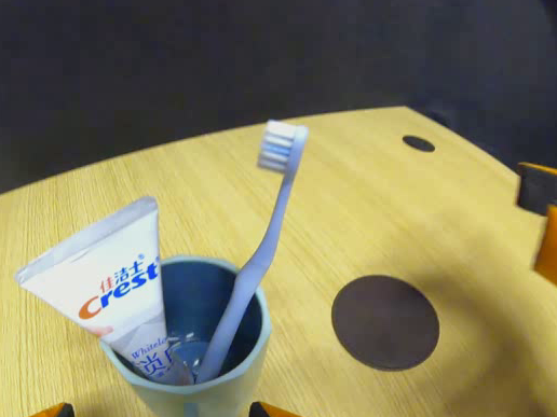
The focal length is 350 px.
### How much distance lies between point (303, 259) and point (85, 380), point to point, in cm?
21 cm

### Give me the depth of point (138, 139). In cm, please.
44 cm

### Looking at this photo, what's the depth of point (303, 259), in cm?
30 cm

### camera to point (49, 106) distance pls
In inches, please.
13 in

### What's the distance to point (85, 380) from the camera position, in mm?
183 mm

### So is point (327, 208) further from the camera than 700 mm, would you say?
No

